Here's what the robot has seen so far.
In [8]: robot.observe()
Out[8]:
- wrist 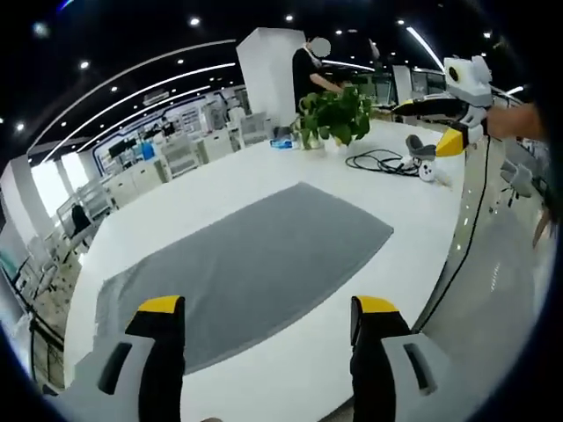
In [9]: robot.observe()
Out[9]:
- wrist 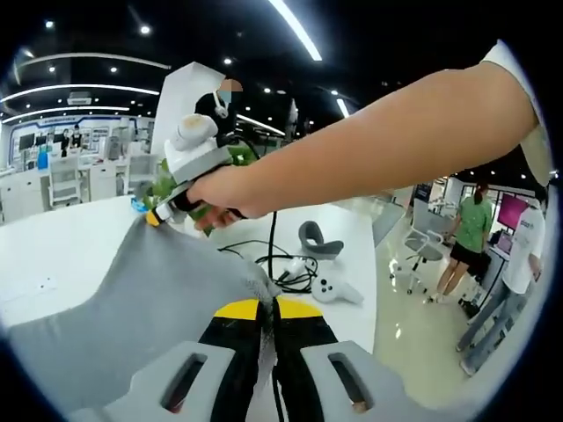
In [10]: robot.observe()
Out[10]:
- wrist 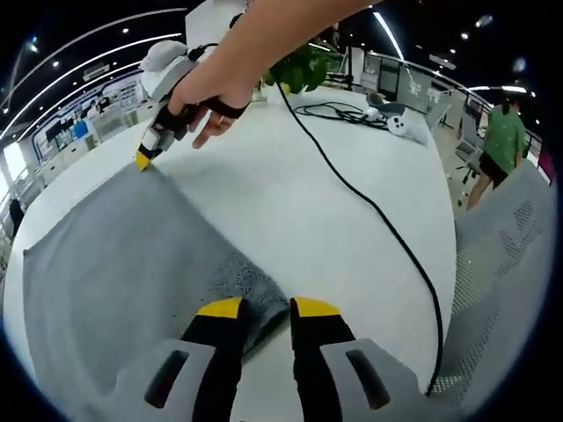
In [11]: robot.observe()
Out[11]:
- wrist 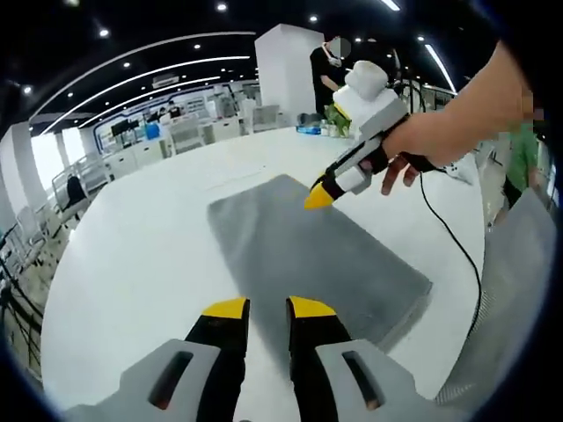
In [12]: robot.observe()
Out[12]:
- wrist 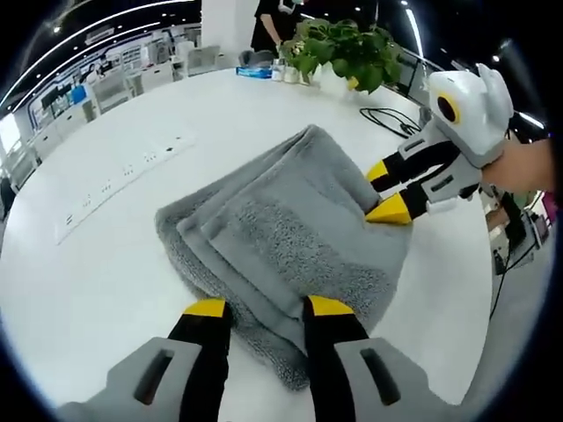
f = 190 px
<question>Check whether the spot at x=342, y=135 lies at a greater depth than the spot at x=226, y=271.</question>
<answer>Yep</answer>
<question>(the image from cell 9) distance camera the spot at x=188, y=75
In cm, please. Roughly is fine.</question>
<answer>That's 227 cm.</answer>
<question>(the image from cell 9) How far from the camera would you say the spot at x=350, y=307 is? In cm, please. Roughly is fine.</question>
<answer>Around 38 cm.</answer>
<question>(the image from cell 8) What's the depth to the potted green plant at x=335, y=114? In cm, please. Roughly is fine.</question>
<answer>About 63 cm.</answer>
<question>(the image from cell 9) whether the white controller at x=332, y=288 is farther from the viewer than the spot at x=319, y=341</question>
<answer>Yep</answer>
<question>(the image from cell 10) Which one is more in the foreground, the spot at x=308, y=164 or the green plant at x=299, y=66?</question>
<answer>I'd say the spot at x=308, y=164.</answer>
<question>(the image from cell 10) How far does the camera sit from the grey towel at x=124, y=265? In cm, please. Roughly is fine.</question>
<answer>It's about 14 cm away.</answer>
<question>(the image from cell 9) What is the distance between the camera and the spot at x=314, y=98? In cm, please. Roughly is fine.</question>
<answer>Somewhere near 391 cm.</answer>
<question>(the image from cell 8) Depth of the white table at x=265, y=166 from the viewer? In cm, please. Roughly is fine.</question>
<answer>79 cm or so.</answer>
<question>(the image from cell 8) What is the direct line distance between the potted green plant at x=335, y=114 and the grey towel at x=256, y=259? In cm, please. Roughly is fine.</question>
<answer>About 62 cm apart.</answer>
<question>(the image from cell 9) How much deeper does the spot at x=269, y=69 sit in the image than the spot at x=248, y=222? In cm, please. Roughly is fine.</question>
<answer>The spot at x=269, y=69 sits 209 cm further back.</answer>
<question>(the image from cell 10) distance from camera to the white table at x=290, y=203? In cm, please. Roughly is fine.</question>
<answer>I'd estimate 20 cm.</answer>
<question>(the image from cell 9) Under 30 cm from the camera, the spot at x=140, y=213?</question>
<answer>Nope</answer>
